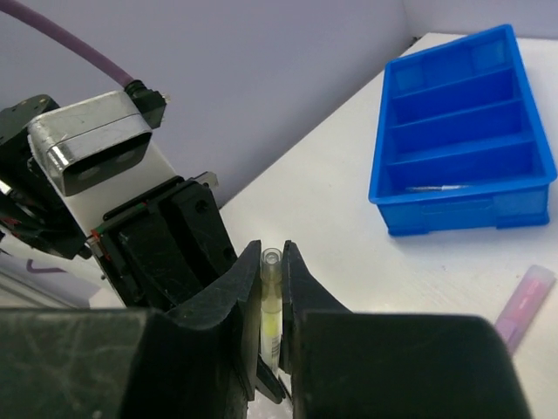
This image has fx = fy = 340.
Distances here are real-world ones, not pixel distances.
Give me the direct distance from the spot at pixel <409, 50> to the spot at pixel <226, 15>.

approx. 421 mm

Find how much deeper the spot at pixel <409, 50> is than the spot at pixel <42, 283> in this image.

approx. 110 mm

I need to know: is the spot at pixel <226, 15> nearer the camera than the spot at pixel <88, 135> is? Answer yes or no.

no

